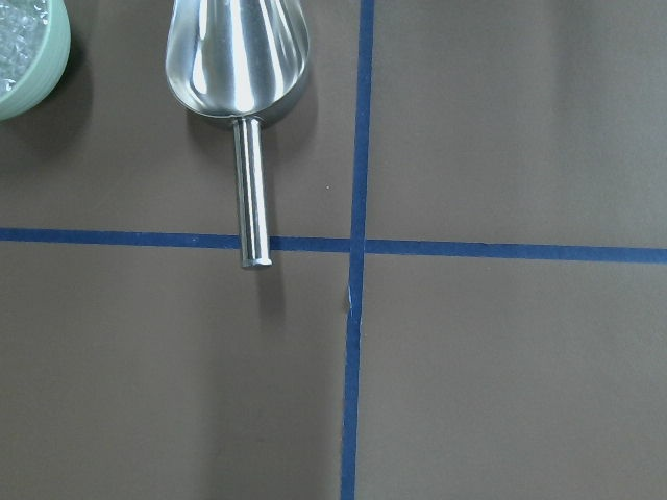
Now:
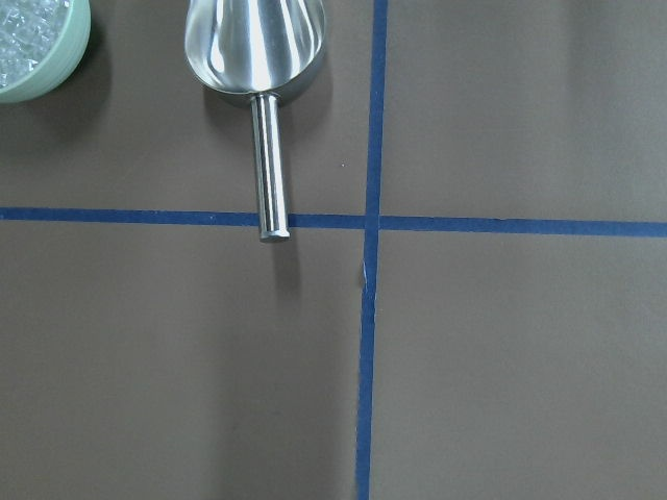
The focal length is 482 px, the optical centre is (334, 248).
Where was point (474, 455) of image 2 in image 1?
[459, 482]
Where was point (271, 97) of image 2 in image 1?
[254, 120]
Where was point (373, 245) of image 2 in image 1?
[358, 269]
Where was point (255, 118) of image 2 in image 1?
[238, 142]
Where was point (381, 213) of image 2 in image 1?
[367, 236]
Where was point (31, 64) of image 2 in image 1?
[9, 83]
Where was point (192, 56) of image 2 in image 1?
[173, 77]
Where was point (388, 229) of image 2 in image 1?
[373, 253]
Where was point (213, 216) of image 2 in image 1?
[195, 238]
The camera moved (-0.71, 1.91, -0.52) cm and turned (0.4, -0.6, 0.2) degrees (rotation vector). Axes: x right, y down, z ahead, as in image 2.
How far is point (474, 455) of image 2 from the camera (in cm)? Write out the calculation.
In image 1: (459, 482)
Lens distortion: small
Without the rotation = (459, 482) rotated by (-0.4, 0.6, -0.2) degrees = (466, 486)
Parallax in y = 486 - 455 = 31 px
Pixels from centre = 486 - 248 = 238 px
Depth = (focal length × move down - pixels from centre × move ahead) / parallax = (482 × 1.91 - 238 × (-0.52)) / 31 = (920.62 - (-123.76)) / 31 = 1044.38 / 31 = 33.7 cm
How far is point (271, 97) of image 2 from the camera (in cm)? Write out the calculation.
In image 1: (254, 120)
Lens distortion: small
Without the rotation = (254, 120) rotated by (-0.4, 0.6, -0.2) degrees = (259, 124)
Parallax in y = 124 - 97 = 27 px
Pixels from centre = 124 - 248 = -124 px
Depth = (focal length × move down - pixels from centre × move ahead) / parallax = (482 × 1.91 - (-124) × (-0.52)) / 27 = (920.62 - 64.48) / 27 = 856.14 / 27 = 31.7 cm
